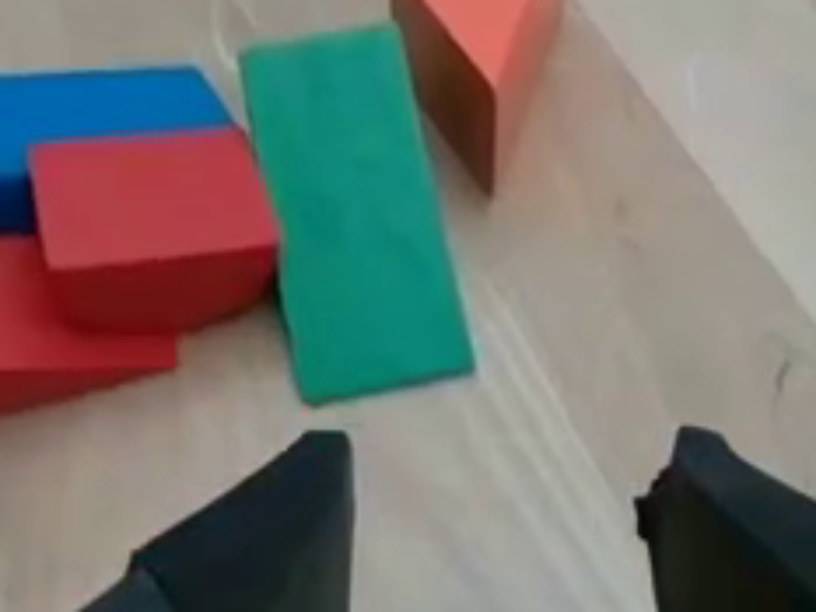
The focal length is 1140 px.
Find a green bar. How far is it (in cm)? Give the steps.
Position in the image: (372, 299)
Edges: (321, 37), (388, 384)
Size in the image = √((388 − 321)² + (384 − 37)²) = 353 px
Actual size ≈ 6.4 cm
Depth = focal length × actual size ÷ size in the image = 1140 × 6.4 ÷ 353 = 20.7 cm
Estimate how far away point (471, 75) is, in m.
0.203
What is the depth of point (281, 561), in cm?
7.5
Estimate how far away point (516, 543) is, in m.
0.178
